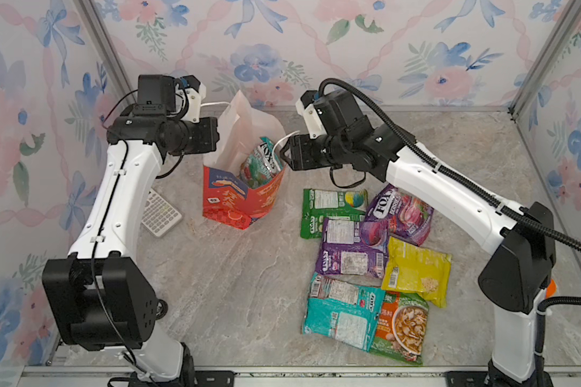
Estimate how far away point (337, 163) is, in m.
0.704
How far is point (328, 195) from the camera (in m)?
1.000
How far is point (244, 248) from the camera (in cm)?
94.8
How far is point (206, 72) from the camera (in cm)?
116.7
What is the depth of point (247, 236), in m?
0.962
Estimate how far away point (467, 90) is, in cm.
122.7
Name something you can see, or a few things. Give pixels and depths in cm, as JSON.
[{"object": "white calculator", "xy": [160, 215], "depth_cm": 98.0}, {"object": "yellow snack packet", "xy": [407, 264], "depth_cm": 88.2}]
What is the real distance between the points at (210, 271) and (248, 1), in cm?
66.0
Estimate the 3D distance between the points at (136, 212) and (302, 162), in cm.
30.4
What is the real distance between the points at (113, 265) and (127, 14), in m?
0.791
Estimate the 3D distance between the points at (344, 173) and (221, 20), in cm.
51.7
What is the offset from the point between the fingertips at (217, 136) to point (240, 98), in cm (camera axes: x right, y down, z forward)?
3.9, -8.8, 5.2
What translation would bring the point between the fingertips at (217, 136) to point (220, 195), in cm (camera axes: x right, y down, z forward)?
-0.3, 12.9, 4.0
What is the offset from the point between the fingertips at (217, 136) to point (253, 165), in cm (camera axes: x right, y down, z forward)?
6.0, 6.6, 11.6
